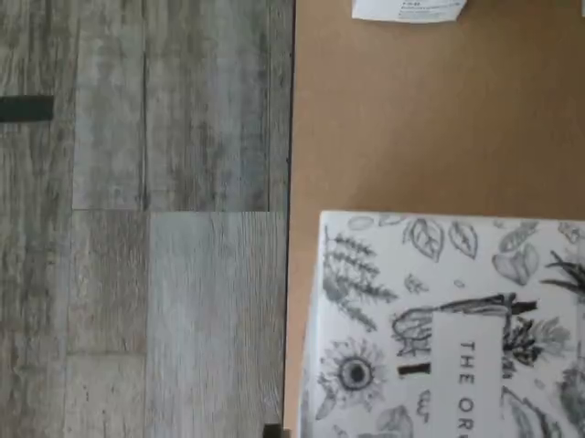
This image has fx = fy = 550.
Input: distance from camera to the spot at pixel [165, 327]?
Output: roughly 0.374 m
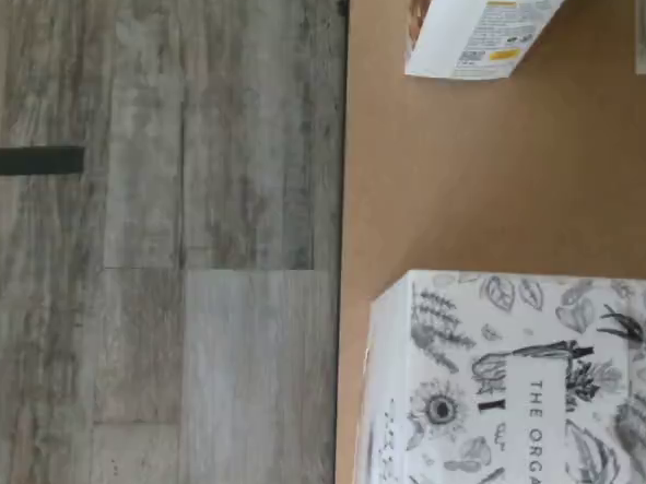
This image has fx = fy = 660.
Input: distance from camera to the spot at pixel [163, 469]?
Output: roughly 0.408 m
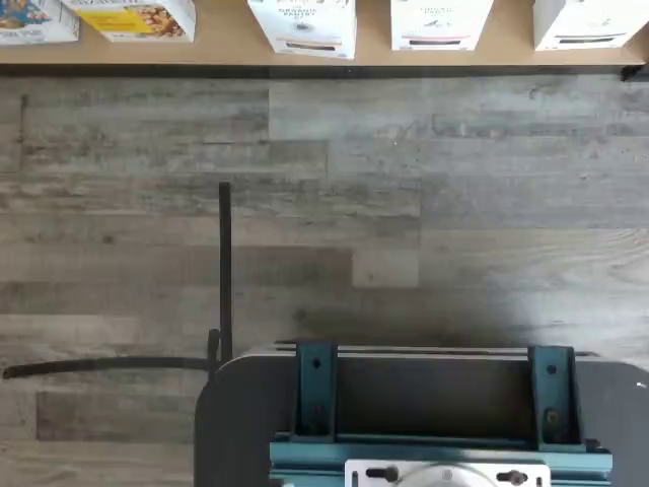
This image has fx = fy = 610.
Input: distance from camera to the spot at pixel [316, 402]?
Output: roughly 0.614 m
